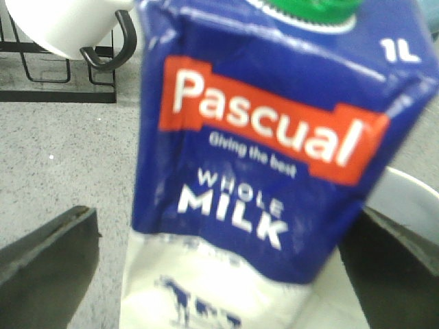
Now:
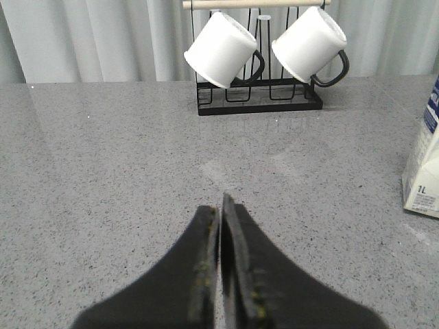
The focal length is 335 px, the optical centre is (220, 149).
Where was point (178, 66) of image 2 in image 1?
out of view
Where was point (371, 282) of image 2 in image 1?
out of view
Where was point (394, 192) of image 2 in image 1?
hidden
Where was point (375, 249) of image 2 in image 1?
out of view
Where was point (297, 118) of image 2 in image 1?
[62, 117]
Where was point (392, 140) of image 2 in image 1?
hidden
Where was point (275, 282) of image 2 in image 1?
on the gripper
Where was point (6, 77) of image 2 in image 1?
out of view
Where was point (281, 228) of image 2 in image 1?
out of view
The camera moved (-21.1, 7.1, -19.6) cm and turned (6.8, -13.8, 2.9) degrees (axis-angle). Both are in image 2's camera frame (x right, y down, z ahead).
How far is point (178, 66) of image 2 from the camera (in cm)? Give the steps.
Same point in image 1: out of view, so can't triangulate
Estimated depth ≈ 75.1 cm
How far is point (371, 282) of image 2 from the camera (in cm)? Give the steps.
Same point in image 1: out of view, so can't triangulate
Estimated depth ≈ 30.4 cm
